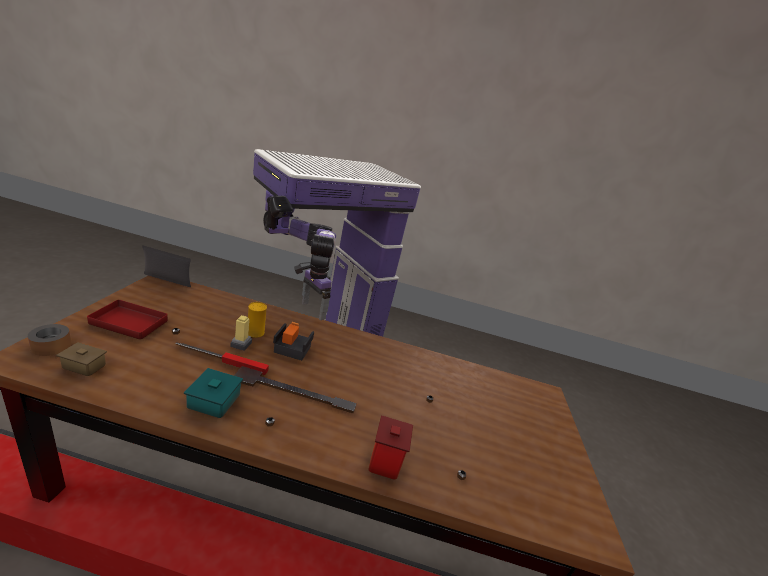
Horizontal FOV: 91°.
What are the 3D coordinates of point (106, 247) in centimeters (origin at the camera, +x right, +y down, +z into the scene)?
(-276.0, -40.3, 373.5)

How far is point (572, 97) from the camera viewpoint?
11.434 ft

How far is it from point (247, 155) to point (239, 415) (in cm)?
373.9

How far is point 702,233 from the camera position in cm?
376.4

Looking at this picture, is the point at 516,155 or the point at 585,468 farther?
the point at 516,155

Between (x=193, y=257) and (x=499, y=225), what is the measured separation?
327.6cm

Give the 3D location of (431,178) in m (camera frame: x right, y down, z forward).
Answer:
(0.505, -1.163, 3.990)

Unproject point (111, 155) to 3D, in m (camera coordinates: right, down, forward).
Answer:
(-3.269, -1.589, 4.504)

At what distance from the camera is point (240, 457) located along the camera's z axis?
1091 millimetres

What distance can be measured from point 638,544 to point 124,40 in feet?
19.962

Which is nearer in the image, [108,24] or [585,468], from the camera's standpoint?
[585,468]

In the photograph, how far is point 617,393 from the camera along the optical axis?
11.241 ft

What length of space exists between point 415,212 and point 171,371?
327.3cm

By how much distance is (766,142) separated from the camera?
11.076ft

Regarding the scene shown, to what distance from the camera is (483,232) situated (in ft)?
13.543

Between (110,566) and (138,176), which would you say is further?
(138,176)

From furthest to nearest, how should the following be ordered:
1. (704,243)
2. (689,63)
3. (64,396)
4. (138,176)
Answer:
(138,176) > (704,243) > (689,63) > (64,396)

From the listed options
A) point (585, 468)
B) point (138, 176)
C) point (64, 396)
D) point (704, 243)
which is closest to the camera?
point (64, 396)

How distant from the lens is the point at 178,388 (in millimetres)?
1228

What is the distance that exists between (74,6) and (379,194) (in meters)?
4.496

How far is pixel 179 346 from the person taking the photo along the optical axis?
1.404m

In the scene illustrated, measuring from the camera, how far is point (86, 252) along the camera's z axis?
3569 millimetres

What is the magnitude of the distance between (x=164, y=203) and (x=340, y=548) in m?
4.547
